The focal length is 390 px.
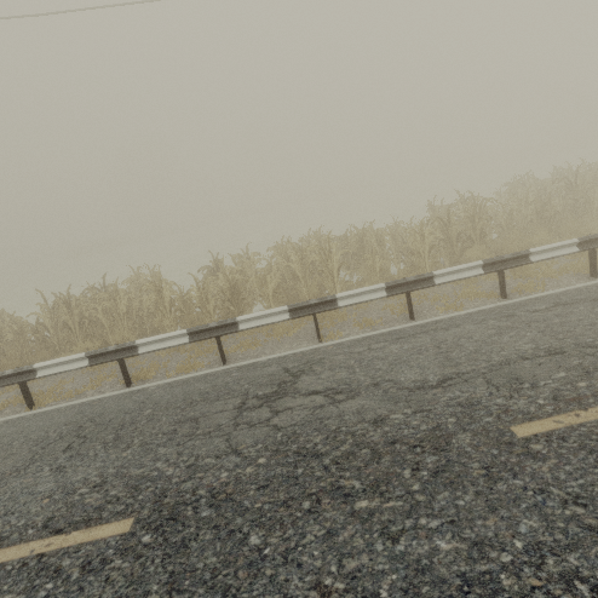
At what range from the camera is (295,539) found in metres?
3.62

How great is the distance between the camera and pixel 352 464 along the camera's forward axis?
431 centimetres

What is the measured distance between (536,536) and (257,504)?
8.02ft

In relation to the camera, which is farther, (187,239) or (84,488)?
(187,239)

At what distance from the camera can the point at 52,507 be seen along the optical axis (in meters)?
4.72

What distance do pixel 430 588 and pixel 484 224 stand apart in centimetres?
991

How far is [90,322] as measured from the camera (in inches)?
424

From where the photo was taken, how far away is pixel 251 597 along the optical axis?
3229 mm

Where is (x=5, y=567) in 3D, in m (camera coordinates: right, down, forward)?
(-2.88, 2.61, 4.03)

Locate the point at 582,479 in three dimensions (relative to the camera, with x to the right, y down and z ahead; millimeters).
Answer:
(2475, 1561, 3544)

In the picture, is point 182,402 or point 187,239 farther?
point 187,239

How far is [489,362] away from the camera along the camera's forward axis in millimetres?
5630

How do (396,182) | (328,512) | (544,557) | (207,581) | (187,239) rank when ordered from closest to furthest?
1. (544,557)
2. (207,581)
3. (328,512)
4. (187,239)
5. (396,182)

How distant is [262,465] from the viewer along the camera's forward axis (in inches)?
182

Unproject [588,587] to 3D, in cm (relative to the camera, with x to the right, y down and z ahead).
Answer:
(195, 192, 279)

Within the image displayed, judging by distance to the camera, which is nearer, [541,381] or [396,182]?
[541,381]

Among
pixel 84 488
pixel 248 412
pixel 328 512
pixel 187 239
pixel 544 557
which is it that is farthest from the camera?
pixel 187 239

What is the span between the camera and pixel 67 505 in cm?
470

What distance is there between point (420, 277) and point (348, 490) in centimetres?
480

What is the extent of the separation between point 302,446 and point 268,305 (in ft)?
17.7

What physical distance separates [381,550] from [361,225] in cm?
2504
